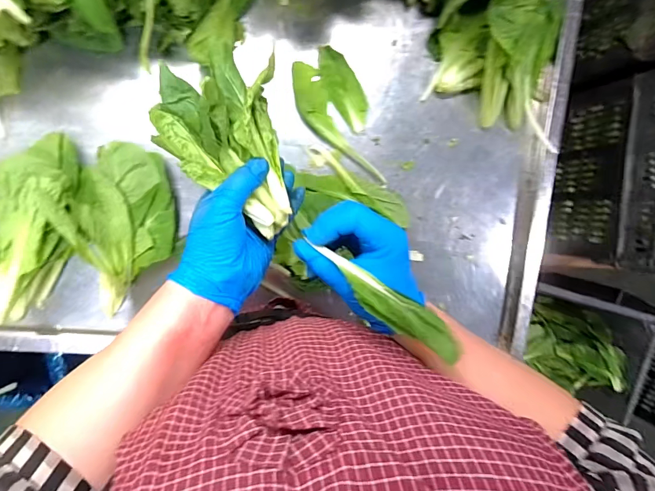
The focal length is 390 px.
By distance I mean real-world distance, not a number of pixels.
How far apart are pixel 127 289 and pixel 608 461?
48.5 cm

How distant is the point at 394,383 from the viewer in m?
0.263

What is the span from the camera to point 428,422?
231 mm

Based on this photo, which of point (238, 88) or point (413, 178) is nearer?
point (238, 88)

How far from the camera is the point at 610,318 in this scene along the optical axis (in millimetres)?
968

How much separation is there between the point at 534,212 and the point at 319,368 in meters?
0.404

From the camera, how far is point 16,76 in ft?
1.343

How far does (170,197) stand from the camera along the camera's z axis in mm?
452

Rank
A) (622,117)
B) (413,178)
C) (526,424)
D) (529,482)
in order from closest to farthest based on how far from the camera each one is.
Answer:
(529,482) → (526,424) → (413,178) → (622,117)

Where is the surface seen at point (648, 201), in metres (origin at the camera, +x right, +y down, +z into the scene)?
(0.748, -0.104, 0.990)

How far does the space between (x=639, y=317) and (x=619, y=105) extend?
21.69 inches

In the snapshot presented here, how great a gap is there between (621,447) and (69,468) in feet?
1.321

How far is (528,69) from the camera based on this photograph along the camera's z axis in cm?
49.9

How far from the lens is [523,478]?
0.205 metres

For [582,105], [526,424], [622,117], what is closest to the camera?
[526,424]

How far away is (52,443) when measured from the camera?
243 millimetres

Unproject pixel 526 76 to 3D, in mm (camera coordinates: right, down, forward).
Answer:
(241, -207, 502)

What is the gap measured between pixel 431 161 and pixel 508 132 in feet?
0.371

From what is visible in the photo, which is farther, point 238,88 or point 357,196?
point 357,196

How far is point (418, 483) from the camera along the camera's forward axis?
0.186 meters

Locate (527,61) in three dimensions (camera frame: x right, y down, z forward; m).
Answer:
(0.237, -0.221, 0.494)

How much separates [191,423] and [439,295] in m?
0.401

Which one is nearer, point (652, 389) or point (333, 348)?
point (333, 348)
